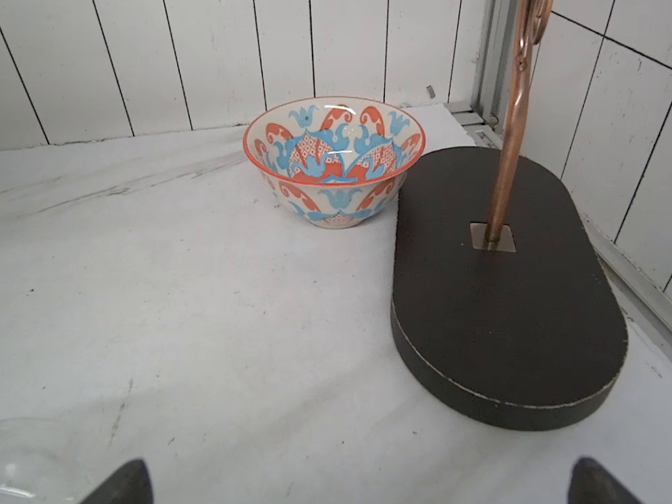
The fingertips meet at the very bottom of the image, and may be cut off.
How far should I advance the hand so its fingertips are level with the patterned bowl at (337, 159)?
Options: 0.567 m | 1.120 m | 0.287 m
0.287 m

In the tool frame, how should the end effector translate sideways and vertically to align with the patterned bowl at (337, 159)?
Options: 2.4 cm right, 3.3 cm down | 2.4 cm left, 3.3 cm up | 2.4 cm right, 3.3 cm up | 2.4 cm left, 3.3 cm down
2.4 cm left, 3.3 cm down

